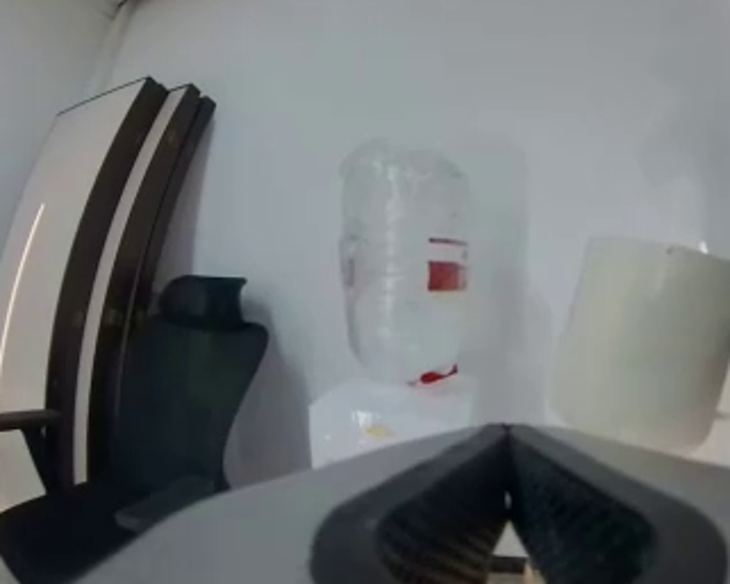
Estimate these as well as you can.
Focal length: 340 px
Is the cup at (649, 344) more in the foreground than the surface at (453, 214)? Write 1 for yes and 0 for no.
1
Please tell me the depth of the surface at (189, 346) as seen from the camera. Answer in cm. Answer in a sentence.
The surface at (189, 346) is at a depth of 114.0 centimetres.
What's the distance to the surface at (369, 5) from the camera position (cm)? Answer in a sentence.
In this image, the depth of the surface at (369, 5) is roughly 110.8 centimetres.
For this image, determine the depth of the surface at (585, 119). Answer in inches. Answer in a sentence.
Looking through the camera, the surface at (585, 119) is about 31.1 inches away.
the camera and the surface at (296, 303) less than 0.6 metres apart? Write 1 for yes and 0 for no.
0
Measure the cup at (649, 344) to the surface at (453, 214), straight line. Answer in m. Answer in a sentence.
Measured point to point, the cup at (649, 344) and the surface at (453, 214) are 0.547 metres apart.
